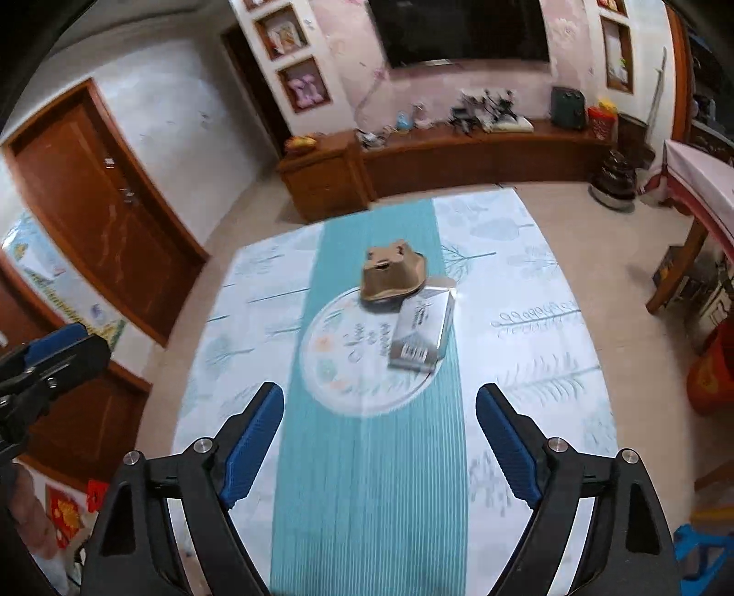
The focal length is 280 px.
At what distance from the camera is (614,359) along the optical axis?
32.21 inches

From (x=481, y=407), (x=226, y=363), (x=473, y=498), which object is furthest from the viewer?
(x=226, y=363)

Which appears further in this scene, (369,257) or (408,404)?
(369,257)

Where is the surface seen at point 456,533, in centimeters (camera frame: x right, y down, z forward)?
(8.0, 22.7, 22.0)

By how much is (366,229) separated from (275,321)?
0.242 meters

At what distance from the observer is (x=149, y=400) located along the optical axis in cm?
133.1

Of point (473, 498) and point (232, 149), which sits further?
point (232, 149)

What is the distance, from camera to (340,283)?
46.3cm

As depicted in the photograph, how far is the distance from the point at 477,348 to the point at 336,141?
1.643m

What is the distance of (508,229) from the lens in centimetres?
43.5

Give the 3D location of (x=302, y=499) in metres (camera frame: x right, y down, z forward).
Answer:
(-0.094, 0.223, 0.280)

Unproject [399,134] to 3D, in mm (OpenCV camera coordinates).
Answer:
(135, -1190, 1587)

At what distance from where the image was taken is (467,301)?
1.241 ft

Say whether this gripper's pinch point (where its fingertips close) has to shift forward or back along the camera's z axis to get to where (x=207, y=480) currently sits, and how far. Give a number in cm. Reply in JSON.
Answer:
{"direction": "back", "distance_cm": 7.2}

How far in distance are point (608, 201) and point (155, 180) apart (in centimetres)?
320.8

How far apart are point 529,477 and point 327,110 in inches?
81.03

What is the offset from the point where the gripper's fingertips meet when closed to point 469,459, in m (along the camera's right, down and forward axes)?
(0.096, 0.119, 0.135)

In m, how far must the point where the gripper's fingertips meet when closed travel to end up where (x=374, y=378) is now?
0.227

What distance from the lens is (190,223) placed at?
191.1 centimetres

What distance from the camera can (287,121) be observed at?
5.075 ft

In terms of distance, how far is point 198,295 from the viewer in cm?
177.0

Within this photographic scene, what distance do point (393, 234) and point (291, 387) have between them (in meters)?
0.314

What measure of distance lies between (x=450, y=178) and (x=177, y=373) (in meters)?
2.086

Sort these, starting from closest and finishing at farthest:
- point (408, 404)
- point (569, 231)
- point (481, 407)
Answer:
point (481, 407), point (408, 404), point (569, 231)

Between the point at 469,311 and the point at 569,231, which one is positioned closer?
the point at 469,311

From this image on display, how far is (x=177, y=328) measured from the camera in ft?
5.336

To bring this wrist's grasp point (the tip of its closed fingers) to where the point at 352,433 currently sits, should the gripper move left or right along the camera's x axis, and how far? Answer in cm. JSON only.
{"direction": "left", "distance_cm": 3.3}
